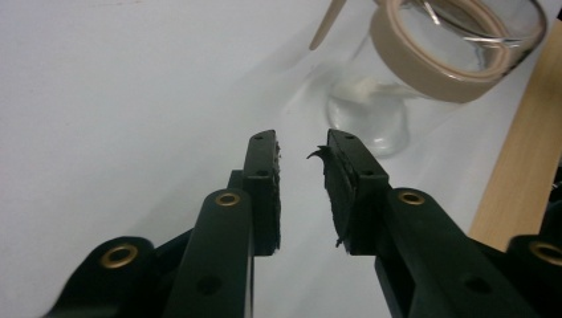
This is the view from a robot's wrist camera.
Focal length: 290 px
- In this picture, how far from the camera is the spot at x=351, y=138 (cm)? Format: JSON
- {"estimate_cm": 10.9}
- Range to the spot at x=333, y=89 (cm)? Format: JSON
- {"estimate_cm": 24.9}
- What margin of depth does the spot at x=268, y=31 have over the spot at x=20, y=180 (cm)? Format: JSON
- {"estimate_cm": 9.5}
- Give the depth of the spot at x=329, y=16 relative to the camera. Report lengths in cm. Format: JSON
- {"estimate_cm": 19.6}
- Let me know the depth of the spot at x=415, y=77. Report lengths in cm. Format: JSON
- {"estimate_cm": 14.9}
